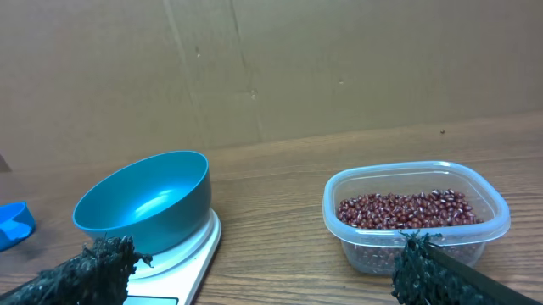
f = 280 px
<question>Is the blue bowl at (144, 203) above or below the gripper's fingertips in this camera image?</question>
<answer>Above</answer>
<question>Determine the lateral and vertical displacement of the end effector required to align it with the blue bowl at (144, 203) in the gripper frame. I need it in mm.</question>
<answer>Left 186 mm, down 168 mm</answer>
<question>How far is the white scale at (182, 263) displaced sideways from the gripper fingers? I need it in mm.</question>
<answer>Left 101 mm</answer>
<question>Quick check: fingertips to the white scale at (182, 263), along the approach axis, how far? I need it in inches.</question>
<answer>6 in</answer>
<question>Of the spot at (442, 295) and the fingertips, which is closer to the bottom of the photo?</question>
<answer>The spot at (442, 295)</answer>
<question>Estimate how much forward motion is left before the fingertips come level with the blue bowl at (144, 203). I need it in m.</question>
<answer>0.26 m</answer>
